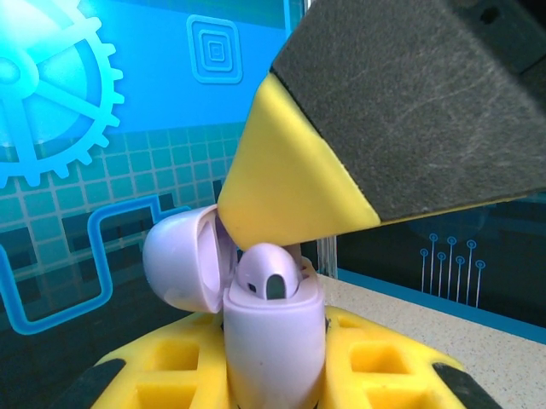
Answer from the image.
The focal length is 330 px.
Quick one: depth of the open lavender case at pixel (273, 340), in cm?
6.1
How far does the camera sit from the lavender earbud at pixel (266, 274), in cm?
6.5
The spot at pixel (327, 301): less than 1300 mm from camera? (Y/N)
Y
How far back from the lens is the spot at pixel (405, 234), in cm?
75.3
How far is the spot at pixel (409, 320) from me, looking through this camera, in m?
0.644
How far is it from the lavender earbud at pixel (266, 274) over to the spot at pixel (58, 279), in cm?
52.0
